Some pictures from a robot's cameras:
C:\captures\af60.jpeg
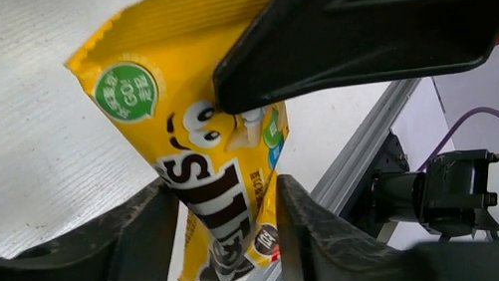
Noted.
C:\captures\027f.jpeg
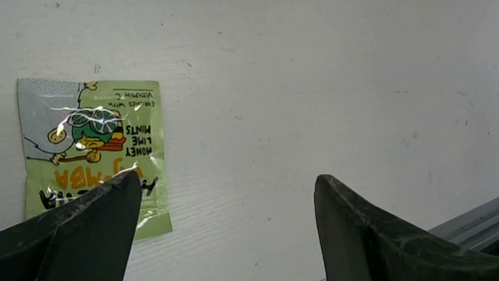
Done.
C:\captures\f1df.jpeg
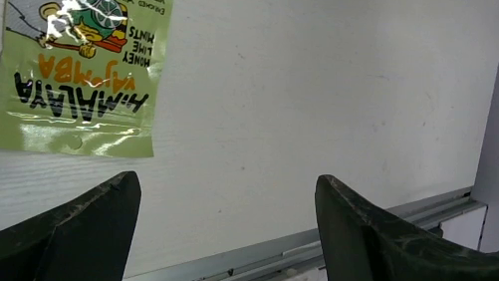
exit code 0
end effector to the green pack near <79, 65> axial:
8.0 cm
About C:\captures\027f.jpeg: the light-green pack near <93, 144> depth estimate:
24.9 cm
